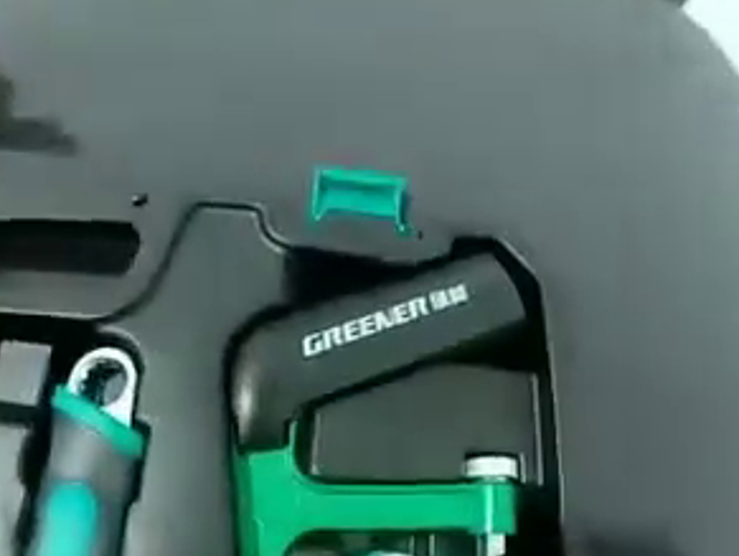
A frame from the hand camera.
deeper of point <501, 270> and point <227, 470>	Point <501, 270>.
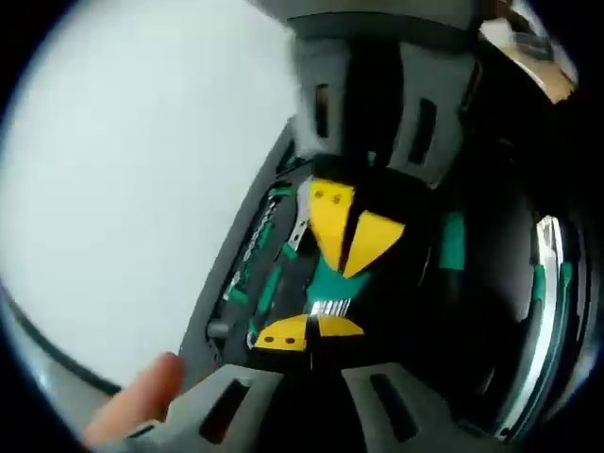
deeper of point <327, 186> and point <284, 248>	Point <284, 248>.
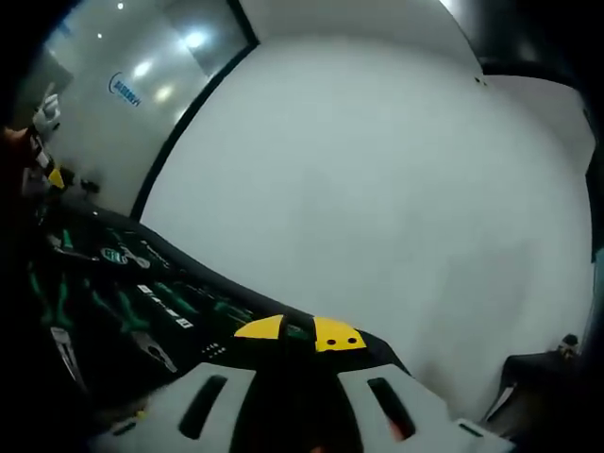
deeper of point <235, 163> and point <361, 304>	Point <235, 163>.
